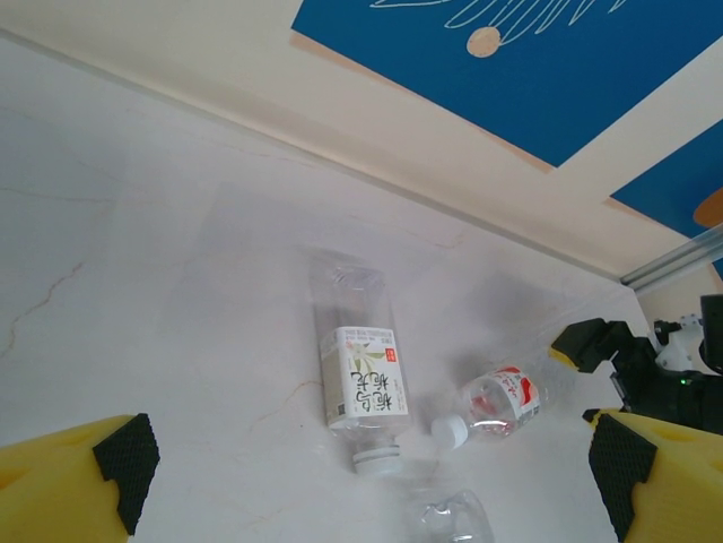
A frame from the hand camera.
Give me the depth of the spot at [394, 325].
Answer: About 19.6 inches.
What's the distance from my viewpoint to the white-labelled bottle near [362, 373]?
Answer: About 15.1 inches.
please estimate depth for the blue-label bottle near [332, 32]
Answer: Not in frame.
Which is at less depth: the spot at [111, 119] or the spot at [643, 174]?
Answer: The spot at [111, 119].
